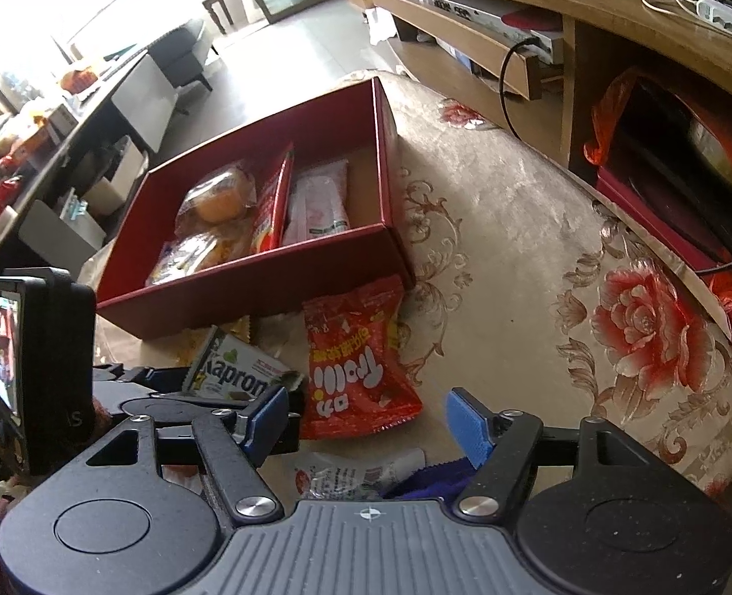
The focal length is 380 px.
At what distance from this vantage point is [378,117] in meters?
0.255

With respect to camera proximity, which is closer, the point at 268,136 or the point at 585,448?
the point at 585,448

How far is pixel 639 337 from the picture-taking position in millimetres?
187

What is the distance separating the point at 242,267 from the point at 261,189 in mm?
138

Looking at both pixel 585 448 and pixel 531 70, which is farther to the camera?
pixel 531 70

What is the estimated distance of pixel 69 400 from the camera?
0.378 feet

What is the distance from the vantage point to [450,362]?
8.82 inches

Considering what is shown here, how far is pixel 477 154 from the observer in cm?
29.8

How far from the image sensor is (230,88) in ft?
4.769

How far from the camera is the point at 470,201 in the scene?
27.6 cm

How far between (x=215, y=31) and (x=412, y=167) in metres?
3.377

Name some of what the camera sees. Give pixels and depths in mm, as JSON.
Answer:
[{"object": "beige tablecloth", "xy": [548, 249], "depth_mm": 235}]

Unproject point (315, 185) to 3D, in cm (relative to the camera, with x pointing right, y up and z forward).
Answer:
(-4.3, 9.5, 30.9)

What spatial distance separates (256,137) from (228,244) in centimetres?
11.2

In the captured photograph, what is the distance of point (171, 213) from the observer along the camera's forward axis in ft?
1.277

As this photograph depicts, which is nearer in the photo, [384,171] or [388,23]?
[384,171]

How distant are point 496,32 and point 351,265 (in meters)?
0.374

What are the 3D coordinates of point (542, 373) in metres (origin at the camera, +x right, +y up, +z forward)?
(0.103, -0.044, 0.201)
